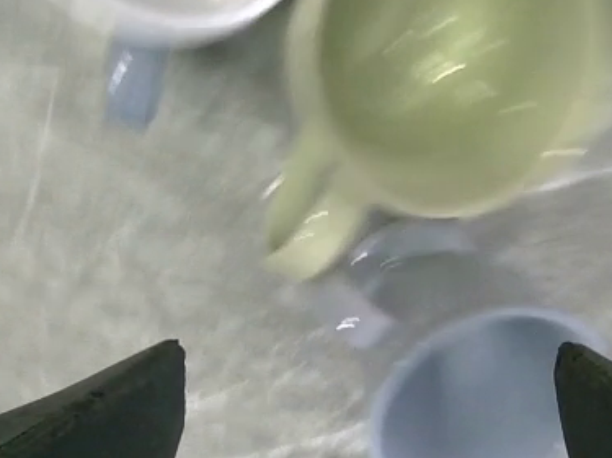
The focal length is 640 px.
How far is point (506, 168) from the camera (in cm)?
18.7
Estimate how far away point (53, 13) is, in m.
0.21
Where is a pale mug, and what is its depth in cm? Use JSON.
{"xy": [480, 106], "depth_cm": 20.5}
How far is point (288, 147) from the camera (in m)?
0.25
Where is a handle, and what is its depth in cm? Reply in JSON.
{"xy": [136, 66], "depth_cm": 15.9}
